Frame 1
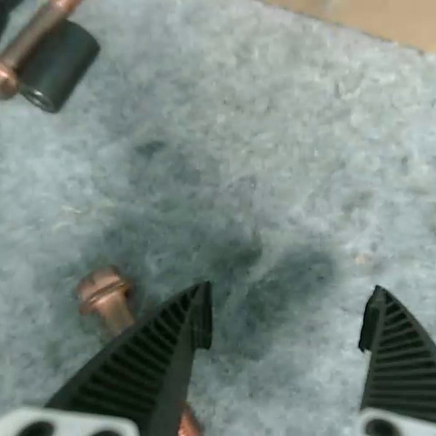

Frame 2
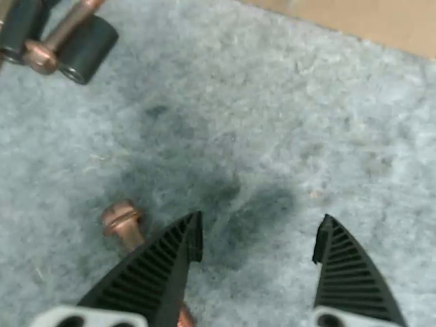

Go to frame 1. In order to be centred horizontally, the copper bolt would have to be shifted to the right.
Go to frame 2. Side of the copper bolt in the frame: left.
